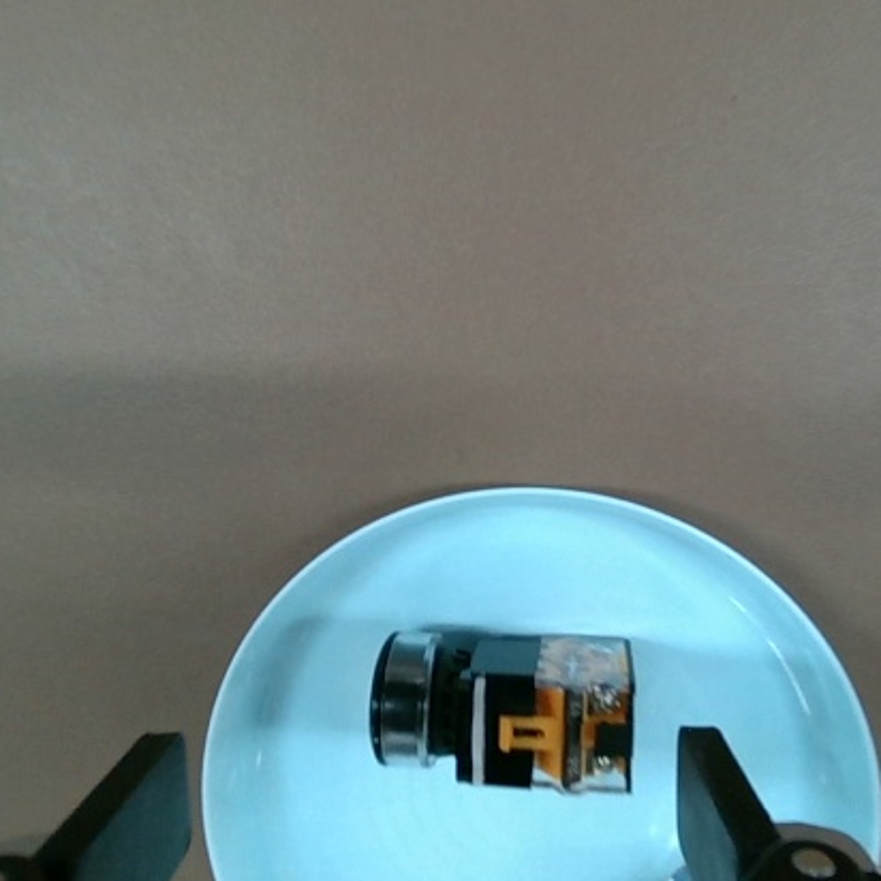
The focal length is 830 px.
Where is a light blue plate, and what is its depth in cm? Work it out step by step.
Pixel: (281, 734)
Edge pixels: (212, 712), (862, 712)
Span in pixels = 862 - 212 = 650 px
True span ~ 17.6 cm
Distance = focal length * true span / span in pixels = 830 * 17.6 / 650 = 22.5 cm
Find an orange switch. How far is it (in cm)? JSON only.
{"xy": [505, 706], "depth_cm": 20.4}
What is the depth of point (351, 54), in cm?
22.5
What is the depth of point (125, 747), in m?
0.25
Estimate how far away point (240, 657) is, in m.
0.23
